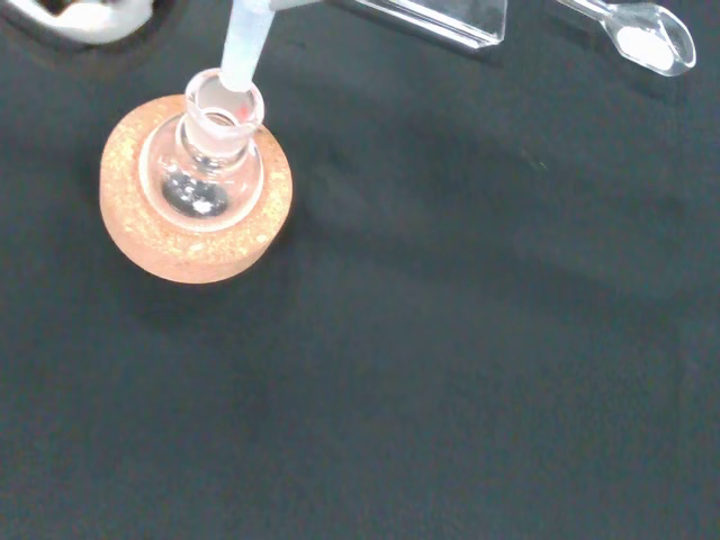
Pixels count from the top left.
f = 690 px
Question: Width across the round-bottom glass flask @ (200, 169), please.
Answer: 46 mm

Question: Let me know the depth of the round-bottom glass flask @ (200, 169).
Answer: 264 mm

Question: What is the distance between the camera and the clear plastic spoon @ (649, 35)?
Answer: 450 mm

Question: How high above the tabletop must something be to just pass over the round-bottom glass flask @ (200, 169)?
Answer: 88 mm

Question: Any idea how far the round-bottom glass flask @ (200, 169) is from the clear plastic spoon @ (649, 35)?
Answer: 330 mm

